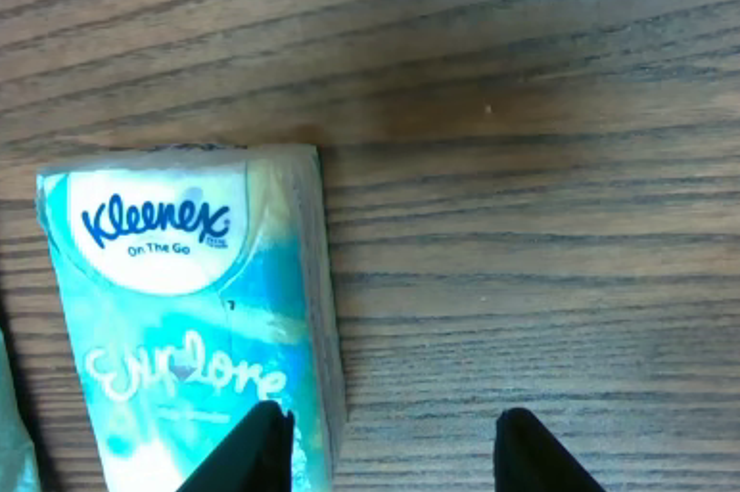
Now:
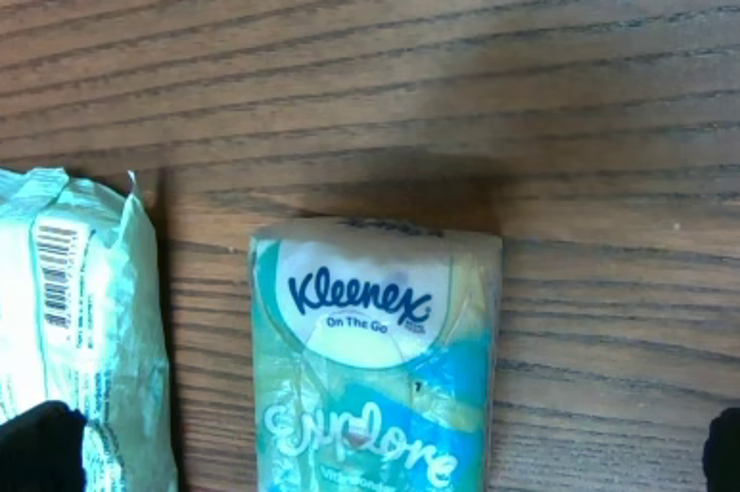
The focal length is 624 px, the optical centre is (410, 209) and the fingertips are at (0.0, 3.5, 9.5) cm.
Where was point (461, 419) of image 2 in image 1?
[281, 331]
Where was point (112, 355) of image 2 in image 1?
out of view
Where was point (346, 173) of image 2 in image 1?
[150, 101]
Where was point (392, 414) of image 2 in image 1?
[212, 339]
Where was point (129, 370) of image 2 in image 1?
out of view
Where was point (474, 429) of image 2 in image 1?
[298, 341]
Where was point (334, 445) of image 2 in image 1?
[163, 381]
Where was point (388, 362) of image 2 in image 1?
[197, 285]
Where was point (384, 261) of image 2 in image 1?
[176, 178]
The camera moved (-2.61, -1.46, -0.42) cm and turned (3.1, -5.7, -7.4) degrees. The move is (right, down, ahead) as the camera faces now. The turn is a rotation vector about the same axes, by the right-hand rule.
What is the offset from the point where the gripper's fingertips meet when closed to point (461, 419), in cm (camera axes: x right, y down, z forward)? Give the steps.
Match in image 1: (281, 331)
Lens distortion: small
Corrected for the turn = (281, 331) rotated by (-3.1, 5.7, 7.4) degrees = (327, 350)
Disparity in x = 327 - 461 = -134 px
Pixels from centre = 327 - 410 = -83 px
Depth = (focal length * move right - pixels from centre * move ahead) / disparity = (624 * (-2.61) - (-83) * (-0.42)) / (-134) = (-1628.64 - 34.86) / (-134) = -1663.5 / (-134) = 12.4 cm
Right of the camera = (x - centre x) * depth / focal length = (461 - 410) * 12.4 / 624 = 1.0 cm
Down from the camera = (y - centre y) * depth / focal length = (419 - 209) * 12.4 / 624 = 4.2 cm
From the fingertips = (right, down, depth) - fingertips = (1.0, 4.2, 12.4) - (0.0, 3.5, 9.5) = (1.0, 0.7, 2.9) cm
If I closed now, would that point be between the fingertips? no
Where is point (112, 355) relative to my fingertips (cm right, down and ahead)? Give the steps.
Match in image 1: out of view, so can't triangulate
Estimated depth ~ 14.9 cm
Right of the camera = (x - centre x) * depth / focal length = (112 - 410) * 14.9 / 624 = -7.1 cm
Down from the camera = (y - centre y) * depth / focal length = (355 - 209) * 14.9 / 624 = 3.5 cm
From the fingertips = (right, down, depth) - fingertips = (-7.1, 3.5, 14.9) - (0.0, 3.5, 9.5) = (-7.1, 0.0, 5.4) cm
If I closed now, would that point be between the fingertips? no
